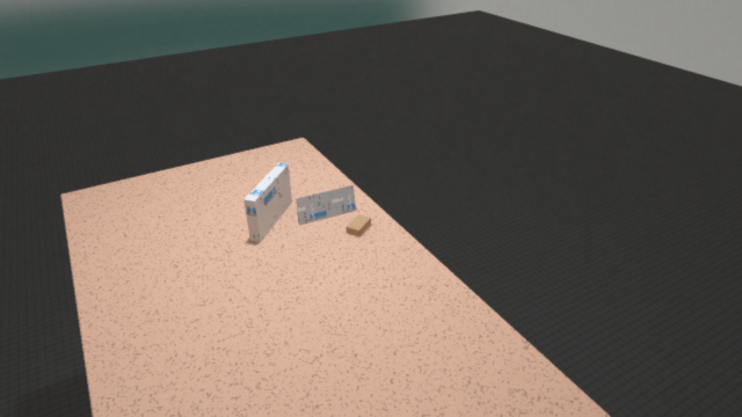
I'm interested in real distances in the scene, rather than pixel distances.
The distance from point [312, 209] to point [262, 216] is 11.2 cm.
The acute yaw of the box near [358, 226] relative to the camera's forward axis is 27°.
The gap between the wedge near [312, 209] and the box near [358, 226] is 3.7 cm.
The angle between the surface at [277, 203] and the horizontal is 90°.
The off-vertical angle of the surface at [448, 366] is 90°.
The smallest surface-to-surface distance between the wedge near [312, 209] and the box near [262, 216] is 4.5 cm.
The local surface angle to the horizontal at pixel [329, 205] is 78°.
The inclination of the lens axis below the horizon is 33°.
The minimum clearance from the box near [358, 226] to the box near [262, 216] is 15.7 cm.
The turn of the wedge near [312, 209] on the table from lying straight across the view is 25°.
